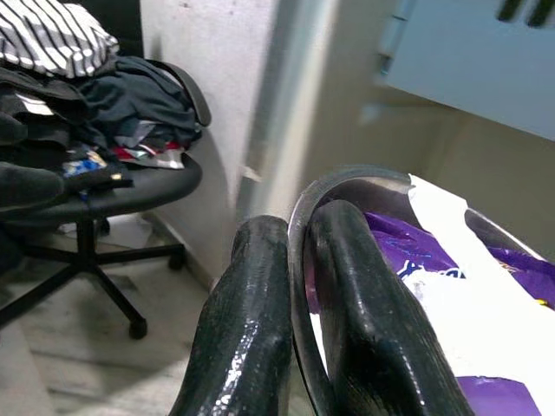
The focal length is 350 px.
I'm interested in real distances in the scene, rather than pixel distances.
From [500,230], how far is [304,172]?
0.131 m

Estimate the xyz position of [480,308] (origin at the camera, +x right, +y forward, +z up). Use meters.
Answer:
(0.061, 0.104, -0.031)

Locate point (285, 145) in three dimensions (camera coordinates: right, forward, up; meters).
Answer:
(0.005, 0.240, 0.042)

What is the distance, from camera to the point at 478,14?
21.6cm

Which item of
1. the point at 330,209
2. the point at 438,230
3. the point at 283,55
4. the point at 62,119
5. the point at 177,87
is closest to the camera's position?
the point at 330,209

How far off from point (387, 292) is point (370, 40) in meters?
0.214

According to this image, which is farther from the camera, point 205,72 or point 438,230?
point 205,72

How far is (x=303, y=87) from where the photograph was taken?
221 mm

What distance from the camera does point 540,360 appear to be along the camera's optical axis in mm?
94

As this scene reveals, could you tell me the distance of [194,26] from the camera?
3.282ft

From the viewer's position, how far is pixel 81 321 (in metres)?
0.982

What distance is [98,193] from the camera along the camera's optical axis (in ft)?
2.450

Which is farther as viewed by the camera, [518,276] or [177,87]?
[177,87]

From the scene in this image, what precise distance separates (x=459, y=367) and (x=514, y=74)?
205 mm

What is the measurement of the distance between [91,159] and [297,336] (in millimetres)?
791

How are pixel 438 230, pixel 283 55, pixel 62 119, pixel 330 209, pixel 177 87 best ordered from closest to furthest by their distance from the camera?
pixel 330 209 < pixel 438 230 < pixel 283 55 < pixel 62 119 < pixel 177 87

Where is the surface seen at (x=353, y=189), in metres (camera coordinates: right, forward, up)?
(0.031, 0.143, 0.007)

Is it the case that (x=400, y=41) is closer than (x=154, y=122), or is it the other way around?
(x=400, y=41)

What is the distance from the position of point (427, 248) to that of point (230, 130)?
891mm

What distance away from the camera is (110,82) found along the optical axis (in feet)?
2.683

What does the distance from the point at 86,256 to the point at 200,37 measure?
73.3 centimetres

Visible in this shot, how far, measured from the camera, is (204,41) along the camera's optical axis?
38.60 inches

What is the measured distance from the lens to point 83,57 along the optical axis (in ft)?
2.614
